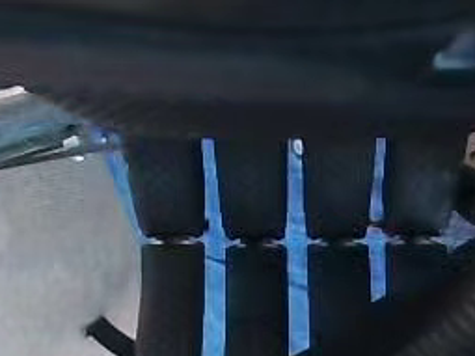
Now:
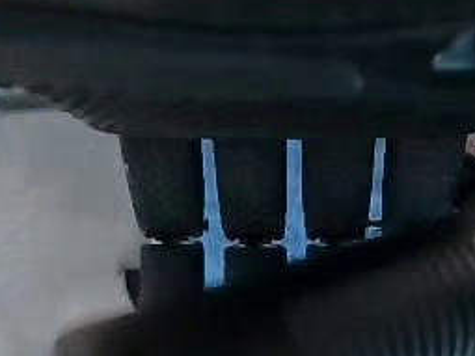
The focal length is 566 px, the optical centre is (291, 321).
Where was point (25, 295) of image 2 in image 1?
[26, 333]
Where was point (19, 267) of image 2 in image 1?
[15, 307]
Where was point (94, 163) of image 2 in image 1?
[67, 190]
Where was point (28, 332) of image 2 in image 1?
out of view
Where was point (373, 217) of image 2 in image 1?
on the gripper
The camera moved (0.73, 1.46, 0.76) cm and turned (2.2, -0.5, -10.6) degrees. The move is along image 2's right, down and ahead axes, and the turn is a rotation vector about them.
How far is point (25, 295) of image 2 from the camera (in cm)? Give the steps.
Same point in image 1: (26, 333)
Lens distortion: small
With the camera's turn undone = (26, 333) rotated by (-2.2, 0.5, 10.6) degrees = (32, 306)
Parallax in y = 306 − 295 = 11 px
Pixels from centre = 306 − 321 = -15 px
Depth = (focal length × move down − pixels from centre × move ahead) / parallax = (566 × 1.46 − (-15) × 0.76) / 11 = (826.36 − (-11.4)) / 11 = 837.76 / 11 = 76.2 cm
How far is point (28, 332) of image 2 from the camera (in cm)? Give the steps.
Same point in image 1: out of view, so can't triangulate
Depth by eye ≈ 77.2 cm
